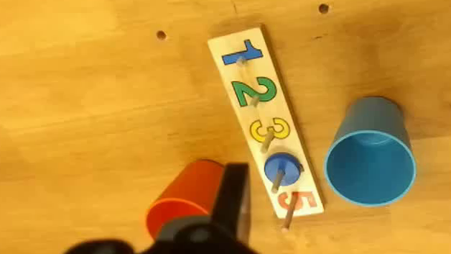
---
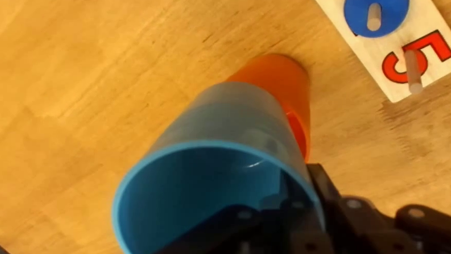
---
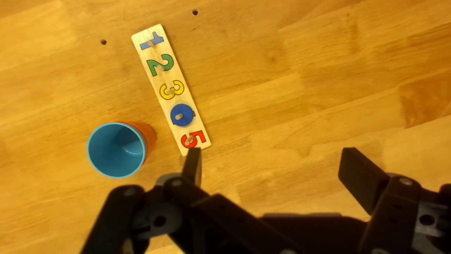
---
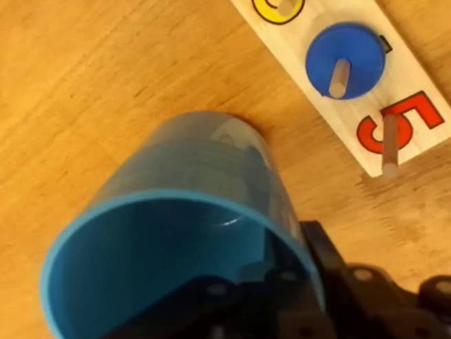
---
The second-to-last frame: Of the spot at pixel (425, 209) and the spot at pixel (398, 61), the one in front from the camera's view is the spot at pixel (425, 209).
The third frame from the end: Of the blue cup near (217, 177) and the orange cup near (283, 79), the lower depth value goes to the blue cup.
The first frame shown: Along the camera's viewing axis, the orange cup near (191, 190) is fifty-two centimetres out.
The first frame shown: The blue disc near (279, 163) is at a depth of fifty-three centimetres.
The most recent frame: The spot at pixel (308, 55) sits twenty-six centimetres from the camera.
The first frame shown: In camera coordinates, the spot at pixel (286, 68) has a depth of fifty centimetres.
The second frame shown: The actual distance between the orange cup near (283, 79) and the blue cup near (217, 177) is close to eight centimetres.
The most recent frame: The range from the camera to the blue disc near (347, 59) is twenty-five centimetres.
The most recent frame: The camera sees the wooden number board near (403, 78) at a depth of twenty-six centimetres.
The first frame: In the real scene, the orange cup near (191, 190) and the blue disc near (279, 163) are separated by nine centimetres, point to point.
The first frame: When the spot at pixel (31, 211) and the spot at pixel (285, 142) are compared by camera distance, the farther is the spot at pixel (31, 211).
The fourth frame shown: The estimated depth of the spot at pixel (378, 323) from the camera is ten centimetres.
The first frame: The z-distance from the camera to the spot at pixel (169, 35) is fifty-two centimetres.
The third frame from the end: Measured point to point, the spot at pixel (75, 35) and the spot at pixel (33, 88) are nine centimetres apart.
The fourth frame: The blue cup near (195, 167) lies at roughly fourteen centimetres from the camera.
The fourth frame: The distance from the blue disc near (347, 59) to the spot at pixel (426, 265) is fifteen centimetres.
